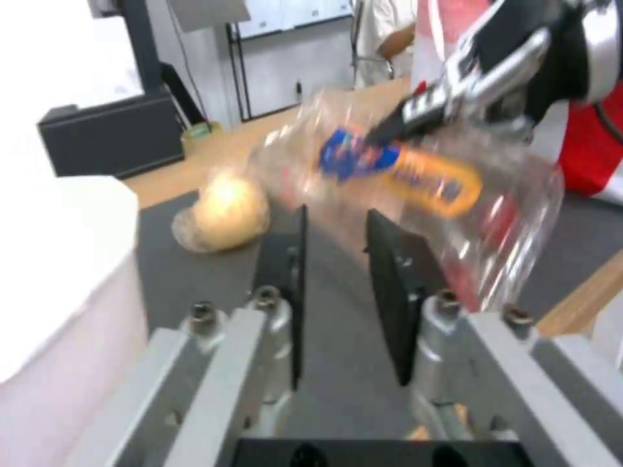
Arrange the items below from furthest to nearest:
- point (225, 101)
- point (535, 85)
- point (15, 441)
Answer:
point (225, 101) → point (535, 85) → point (15, 441)

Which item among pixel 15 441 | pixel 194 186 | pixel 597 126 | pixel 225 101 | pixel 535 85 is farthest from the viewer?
pixel 225 101

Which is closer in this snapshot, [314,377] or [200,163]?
[314,377]

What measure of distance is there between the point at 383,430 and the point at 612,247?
256mm

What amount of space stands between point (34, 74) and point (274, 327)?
73.8cm

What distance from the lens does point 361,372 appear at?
21.7 centimetres

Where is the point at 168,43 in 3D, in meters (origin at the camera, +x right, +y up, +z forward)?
(-1.095, 1.106, 2.415)

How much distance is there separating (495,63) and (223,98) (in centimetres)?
288.1

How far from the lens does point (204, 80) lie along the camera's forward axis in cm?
268.1

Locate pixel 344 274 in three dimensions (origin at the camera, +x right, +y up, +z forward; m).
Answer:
(0.032, -0.028, 0.295)

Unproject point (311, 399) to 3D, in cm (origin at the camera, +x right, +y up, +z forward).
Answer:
(0.1, -8.2, 20.7)

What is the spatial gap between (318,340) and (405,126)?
13.6 centimetres

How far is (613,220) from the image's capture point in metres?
0.30

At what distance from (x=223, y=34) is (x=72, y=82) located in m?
2.39

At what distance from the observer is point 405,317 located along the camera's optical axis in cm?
8.8

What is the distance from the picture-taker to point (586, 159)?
1.030ft

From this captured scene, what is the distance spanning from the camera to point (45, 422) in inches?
4.65

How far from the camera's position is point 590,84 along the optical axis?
0.578 feet

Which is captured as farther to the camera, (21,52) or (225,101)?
(225,101)

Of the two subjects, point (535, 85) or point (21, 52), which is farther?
point (21, 52)

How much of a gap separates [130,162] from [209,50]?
243.1 cm

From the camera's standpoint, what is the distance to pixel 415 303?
86 mm

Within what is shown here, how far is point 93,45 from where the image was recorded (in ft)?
1.59
